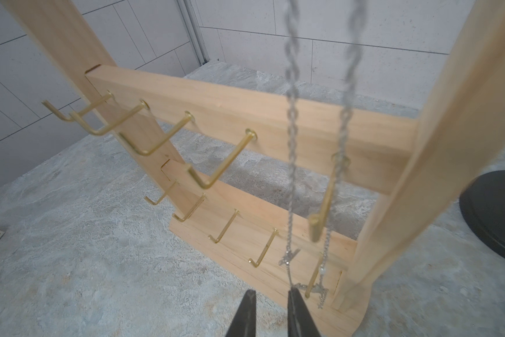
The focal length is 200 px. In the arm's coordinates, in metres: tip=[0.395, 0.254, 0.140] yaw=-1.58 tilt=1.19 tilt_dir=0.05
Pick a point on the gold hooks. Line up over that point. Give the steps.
Gold hooks: at (224, 163)
Going straight down, the gripper lands at: (289, 333)
Gap right in the picture ≈ -0.014 m
Gap up in the picture ≈ 0.038 m
Picture right, in the arm's axes = (cos(yaw), sin(yaw)) = (cos(-1.58), sin(-1.58)) = (-0.009, -1.000)
Picture up, in the arm's axes = (-sin(yaw), cos(yaw)) = (1.000, -0.009)
Move = gap right * picture right + gap up * picture up = -0.014 * (-0.009, -1.000) + 0.038 * (1.000, -0.009) = (0.038, 0.014) m
New position = tip + move = (0.395, 0.254) + (0.038, 0.014) = (0.433, 0.268) m
Distance to move = sqrt(0.038^2 + 0.014^2) = 0.040 m
Already lined up (within 0.02 m)? 0.040 >= 0.02, so no
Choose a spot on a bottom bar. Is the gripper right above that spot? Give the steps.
Bottom bar: at (256, 206)
Going straight down, the gripper lands at: (289, 333)
Gap right in the picture ≈ -0.017 m
Gap up in the picture ≈ 0.070 m
Picture right, in the arm's axes = (cos(yaw), sin(yaw)) = (cos(-1.58), sin(-1.58)) = (-0.009, -1.000)
Picture up, in the arm's axes = (-sin(yaw), cos(yaw)) = (1.000, -0.009)
Move = gap right * picture right + gap up * picture up = -0.017 * (-0.009, -1.000) + 0.070 * (1.000, -0.009) = (0.070, 0.016) m
New position = tip + move = (0.395, 0.254) + (0.070, 0.016) = (0.465, 0.270) m
Distance to move = sqrt(0.070^2 + 0.016^2) = 0.072 m
Lined up (within 0.02 m)? 0.072 >= 0.02, so no
